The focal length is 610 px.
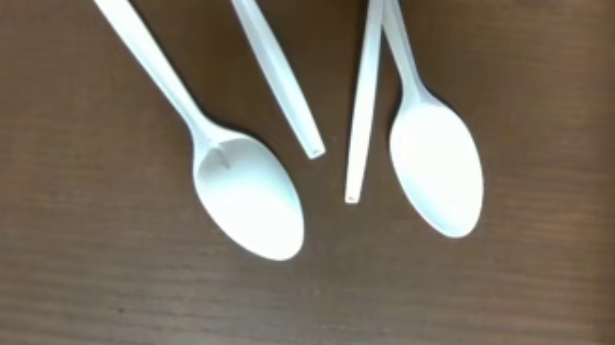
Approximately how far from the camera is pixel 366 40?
0.271m

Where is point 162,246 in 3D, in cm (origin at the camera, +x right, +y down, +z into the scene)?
(-6.1, 3.2, 26.4)

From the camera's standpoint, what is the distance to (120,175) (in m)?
0.265

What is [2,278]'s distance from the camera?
0.853 feet

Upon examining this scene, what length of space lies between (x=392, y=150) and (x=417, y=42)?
0.176 ft

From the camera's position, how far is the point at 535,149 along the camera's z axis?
274 mm

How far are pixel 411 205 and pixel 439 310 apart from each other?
0.159 feet

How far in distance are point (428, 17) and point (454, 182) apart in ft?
0.255

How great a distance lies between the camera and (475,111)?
0.900 ft

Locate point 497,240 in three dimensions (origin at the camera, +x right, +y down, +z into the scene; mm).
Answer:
(87, 31, 271)

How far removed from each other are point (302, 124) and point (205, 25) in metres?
0.061

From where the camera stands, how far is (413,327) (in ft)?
0.873

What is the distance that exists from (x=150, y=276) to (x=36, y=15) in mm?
122

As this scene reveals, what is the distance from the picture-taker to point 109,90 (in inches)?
10.53

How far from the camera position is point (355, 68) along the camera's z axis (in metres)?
0.273

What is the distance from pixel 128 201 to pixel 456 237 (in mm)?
144

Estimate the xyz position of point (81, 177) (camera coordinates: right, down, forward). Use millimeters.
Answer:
(-95, 2, 264)

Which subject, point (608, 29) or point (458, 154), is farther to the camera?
point (608, 29)

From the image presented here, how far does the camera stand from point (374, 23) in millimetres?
271
